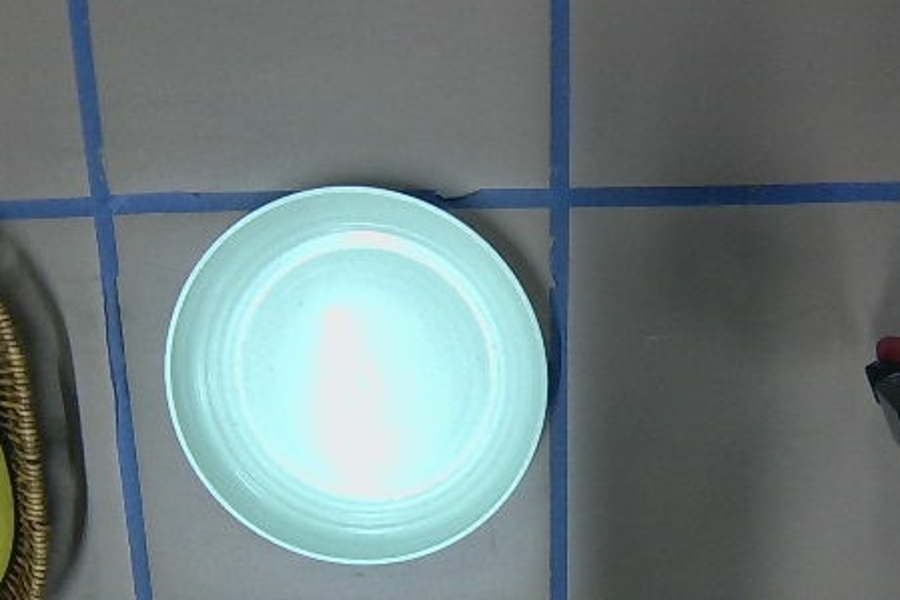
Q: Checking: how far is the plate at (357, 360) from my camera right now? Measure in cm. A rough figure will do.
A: 49 cm from the camera.
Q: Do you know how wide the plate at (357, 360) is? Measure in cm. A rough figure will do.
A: It's about 20 cm across.
